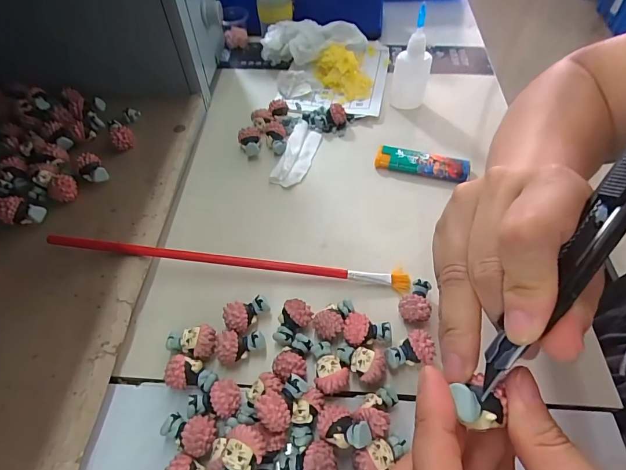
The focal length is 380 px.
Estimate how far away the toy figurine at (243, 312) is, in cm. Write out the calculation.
Edges: (225, 327), (262, 296)
Physical size across the line of sight ≈ 3.1 cm
Apparent size = √((262 - 225)² + (327 - 296)²) = 48 px
Distance from the camera = focal length × physical size / apparent size = 380 × 3.1 / 48 = 24.5 cm
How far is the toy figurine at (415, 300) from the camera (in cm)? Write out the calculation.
Edges: (418, 278), (418, 323)
Physical size across the line of sight ≈ 2.9 cm
Apparent size = 323 - 278 = 45 px
Distance from the camera = focal length × physical size / apparent size = 380 × 2.9 / 45 = 24.5 cm
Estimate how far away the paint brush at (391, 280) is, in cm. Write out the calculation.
Edges: (50, 234), (410, 284)
Physical size across the line of sight ≈ 25.2 cm
Apparent size = √((410 - 50)² + (284 - 234)²) = 363 px
Distance from the camera = focal length × physical size / apparent size = 380 × 25.2 / 363 = 26.4 cm
